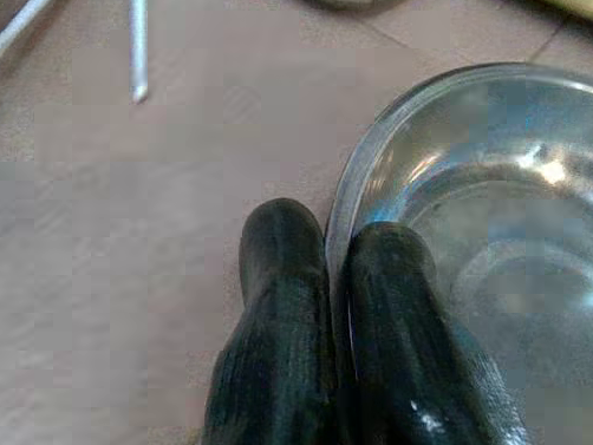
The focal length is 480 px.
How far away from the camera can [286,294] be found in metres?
0.069

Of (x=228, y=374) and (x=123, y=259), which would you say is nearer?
(x=228, y=374)

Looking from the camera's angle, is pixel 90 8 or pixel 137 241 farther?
pixel 90 8

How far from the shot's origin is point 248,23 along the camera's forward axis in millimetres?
217

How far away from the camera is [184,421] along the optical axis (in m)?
0.115

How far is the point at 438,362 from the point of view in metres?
0.061

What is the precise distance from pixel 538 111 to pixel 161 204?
128mm

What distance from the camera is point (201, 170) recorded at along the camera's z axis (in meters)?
0.162

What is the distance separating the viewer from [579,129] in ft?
0.526

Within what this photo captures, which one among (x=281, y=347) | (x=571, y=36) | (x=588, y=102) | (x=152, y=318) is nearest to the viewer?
(x=281, y=347)

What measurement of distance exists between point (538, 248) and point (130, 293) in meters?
0.130

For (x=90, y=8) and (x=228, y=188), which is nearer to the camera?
(x=228, y=188)

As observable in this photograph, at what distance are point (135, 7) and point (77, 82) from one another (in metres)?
0.053

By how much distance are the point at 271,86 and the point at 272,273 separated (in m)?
0.133

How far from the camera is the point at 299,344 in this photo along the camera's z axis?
0.202 ft

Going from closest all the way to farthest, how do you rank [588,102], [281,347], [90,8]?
[281,347] < [588,102] < [90,8]

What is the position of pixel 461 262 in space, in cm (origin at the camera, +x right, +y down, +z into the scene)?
(5.2, 1.3, 14.8)

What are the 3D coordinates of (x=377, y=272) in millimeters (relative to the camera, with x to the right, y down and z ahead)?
(14, 8, 79)

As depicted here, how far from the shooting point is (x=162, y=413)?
0.379 feet

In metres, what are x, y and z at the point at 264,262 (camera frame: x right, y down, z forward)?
(-0.005, 0.007, 0.081)

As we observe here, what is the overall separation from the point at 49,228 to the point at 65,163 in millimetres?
25

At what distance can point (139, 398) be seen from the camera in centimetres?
11.7

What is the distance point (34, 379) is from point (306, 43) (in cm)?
17.1
